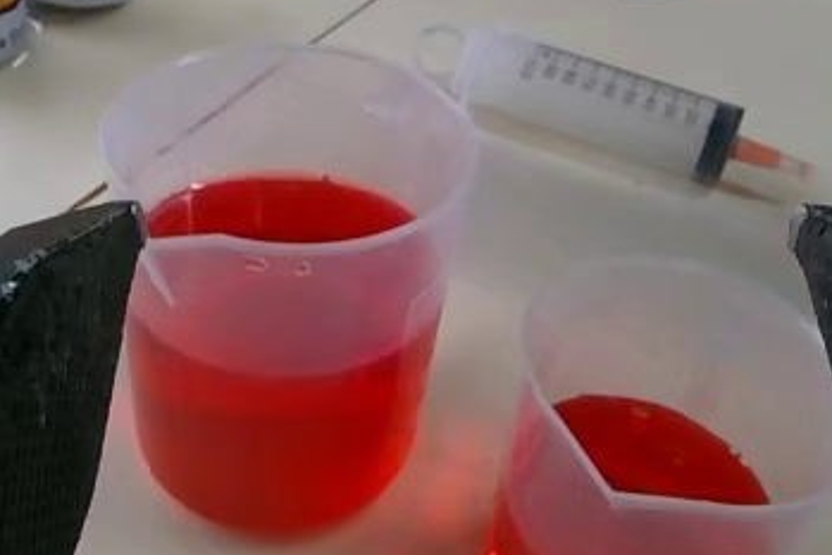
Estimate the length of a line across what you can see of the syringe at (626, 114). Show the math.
Real size ≈ 19.7 cm
Edges: (418, 49), (811, 172)
Size in the image = √((811 − 418)² + (172 − 49)²) = 412 px
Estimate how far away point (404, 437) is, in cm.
25.8
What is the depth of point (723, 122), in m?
0.399
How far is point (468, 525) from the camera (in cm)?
25.7
